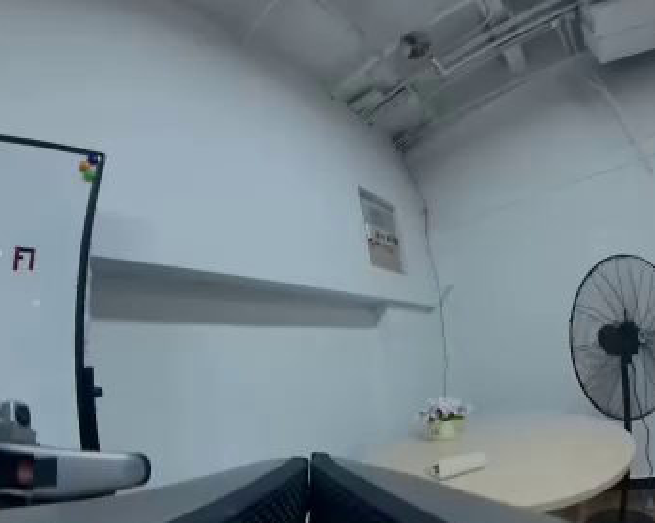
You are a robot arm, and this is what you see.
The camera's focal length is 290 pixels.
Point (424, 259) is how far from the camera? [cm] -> 230.4
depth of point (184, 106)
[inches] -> 44.8
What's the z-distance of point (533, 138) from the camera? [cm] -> 197.8
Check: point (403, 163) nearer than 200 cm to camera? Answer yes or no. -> No
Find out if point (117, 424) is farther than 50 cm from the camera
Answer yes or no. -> Yes
